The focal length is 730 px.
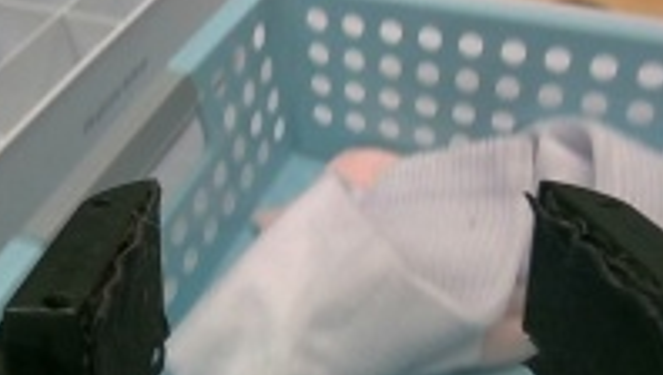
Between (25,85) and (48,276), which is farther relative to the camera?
(25,85)

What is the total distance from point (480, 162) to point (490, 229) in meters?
0.02

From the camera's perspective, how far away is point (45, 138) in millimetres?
247

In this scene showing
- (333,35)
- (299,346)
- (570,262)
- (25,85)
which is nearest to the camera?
(570,262)

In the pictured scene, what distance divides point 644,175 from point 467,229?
0.185 ft

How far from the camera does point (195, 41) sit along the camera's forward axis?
253mm

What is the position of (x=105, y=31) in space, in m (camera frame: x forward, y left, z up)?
(0.318, 0.101, 0.070)

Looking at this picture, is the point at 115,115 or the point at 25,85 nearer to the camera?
the point at 115,115

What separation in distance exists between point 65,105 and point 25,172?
2.8 centimetres

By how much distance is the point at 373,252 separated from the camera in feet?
0.74

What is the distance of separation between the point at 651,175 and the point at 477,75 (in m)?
0.07

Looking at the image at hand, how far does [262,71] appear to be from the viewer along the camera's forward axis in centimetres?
28.6

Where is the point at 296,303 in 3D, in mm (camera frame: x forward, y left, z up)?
(230, 12, -37)

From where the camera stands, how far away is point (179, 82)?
238 millimetres

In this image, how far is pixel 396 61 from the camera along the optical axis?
28.0 centimetres

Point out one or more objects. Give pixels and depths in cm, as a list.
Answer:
- white cloth (380, 272): 22.1 cm

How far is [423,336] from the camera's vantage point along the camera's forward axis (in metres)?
0.22

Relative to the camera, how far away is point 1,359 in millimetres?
67
